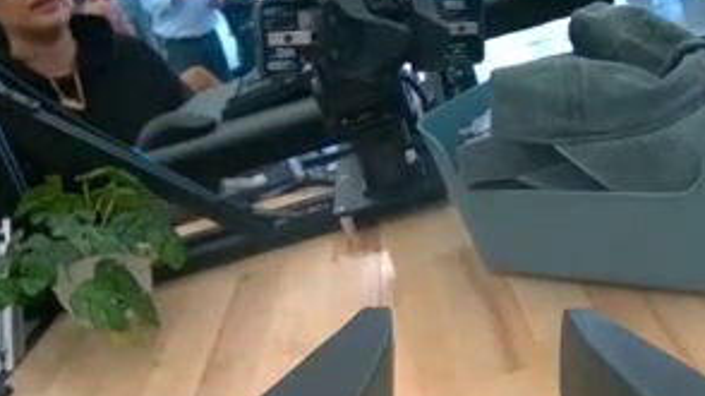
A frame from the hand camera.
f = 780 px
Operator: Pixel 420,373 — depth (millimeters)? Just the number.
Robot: 476
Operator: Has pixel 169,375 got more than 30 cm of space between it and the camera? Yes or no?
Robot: Yes
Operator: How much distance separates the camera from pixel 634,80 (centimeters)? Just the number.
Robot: 46.3
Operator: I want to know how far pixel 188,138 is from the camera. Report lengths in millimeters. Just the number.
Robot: 1116
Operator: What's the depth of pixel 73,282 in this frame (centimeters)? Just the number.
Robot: 65.6
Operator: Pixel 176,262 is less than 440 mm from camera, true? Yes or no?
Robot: No
